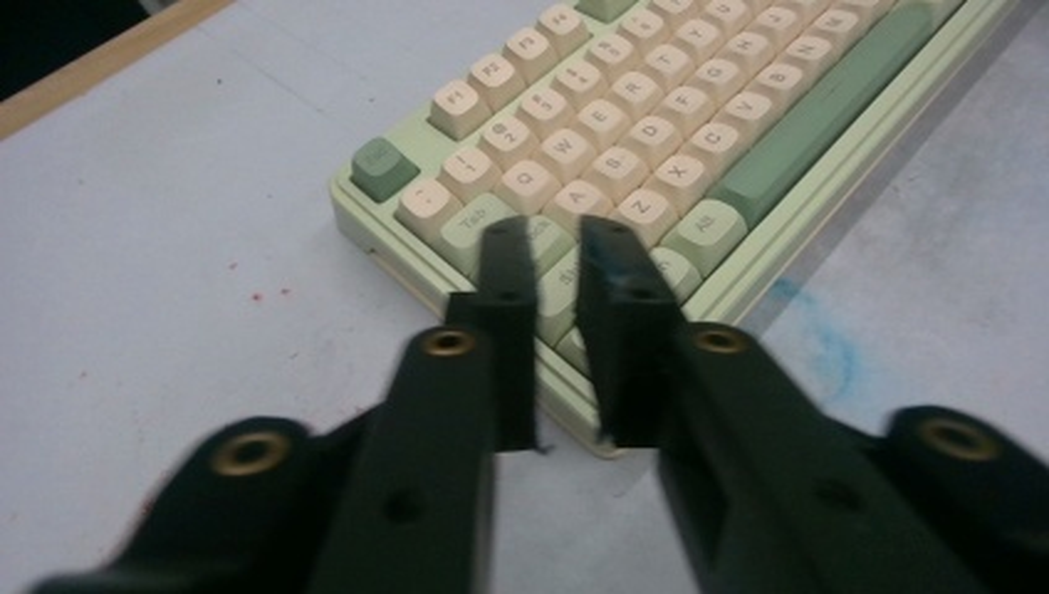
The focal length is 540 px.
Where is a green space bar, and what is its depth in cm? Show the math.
Location: (785, 154)
Opposite edges: (812, 87), (847, 122)
Span in pixels = sqrt((847 - 812)^2 + (122 - 87)^2) = 49 px
Real span: about 1.7 cm
Distance from the camera = focal length * real span / span in pixels = 540 * 1.7 / 49 = 18.7 cm
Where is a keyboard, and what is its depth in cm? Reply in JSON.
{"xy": [693, 117], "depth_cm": 18.6}
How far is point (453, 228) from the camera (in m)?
0.173
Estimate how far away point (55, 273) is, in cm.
24.1
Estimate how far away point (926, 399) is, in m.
0.152
